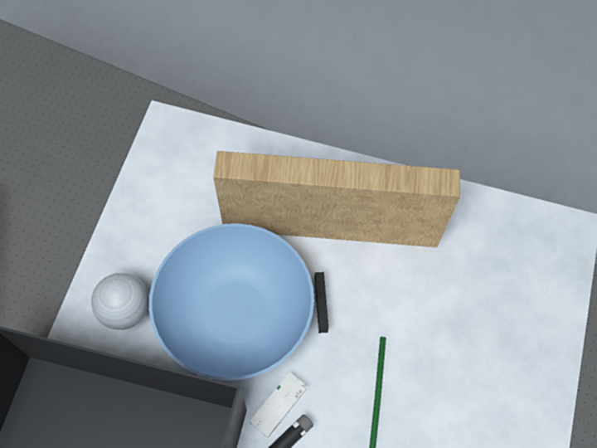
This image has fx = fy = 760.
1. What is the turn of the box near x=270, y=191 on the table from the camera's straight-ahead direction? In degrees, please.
86
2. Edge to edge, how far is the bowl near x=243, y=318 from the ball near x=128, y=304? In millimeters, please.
9
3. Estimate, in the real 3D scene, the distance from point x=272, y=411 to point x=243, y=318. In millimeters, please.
101
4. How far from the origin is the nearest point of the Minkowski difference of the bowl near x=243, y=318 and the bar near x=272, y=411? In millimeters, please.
23
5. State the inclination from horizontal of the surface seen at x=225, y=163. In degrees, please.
0
